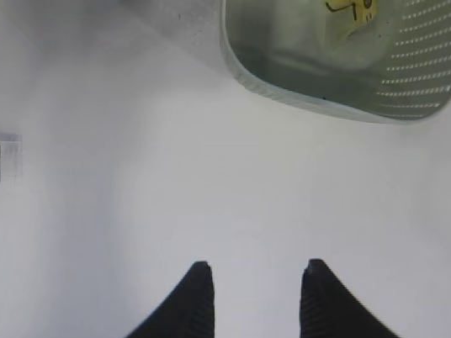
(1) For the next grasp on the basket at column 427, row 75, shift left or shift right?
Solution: In the photo, the basket at column 427, row 75 is found to the right of the gripper.
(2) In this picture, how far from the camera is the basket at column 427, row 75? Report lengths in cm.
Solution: The z-distance from the camera to the basket at column 427, row 75 is 28.8 cm.
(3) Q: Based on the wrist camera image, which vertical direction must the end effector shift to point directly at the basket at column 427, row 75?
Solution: Going by the hand-eye camera, the hand must shift toward the basket at column 427, row 75 up.
